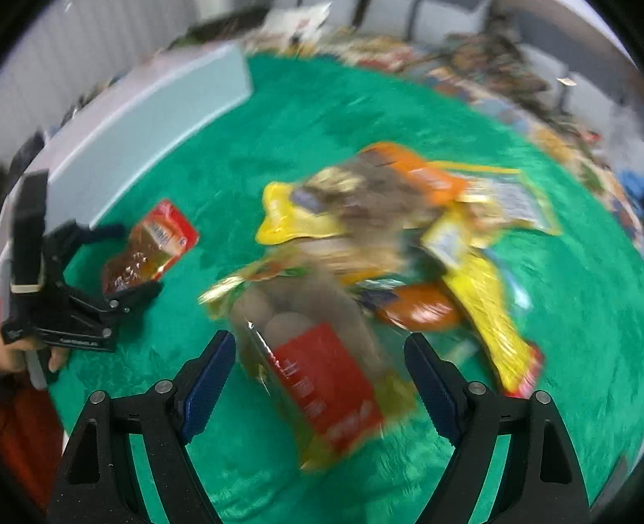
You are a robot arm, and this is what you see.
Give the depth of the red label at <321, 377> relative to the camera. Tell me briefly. Around 0.122m.
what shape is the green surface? rounded, with a curved edge
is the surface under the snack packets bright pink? no, it's green
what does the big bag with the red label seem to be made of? it looks like clear, shiny plastic.
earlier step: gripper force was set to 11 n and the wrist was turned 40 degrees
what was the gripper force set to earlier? 11 n
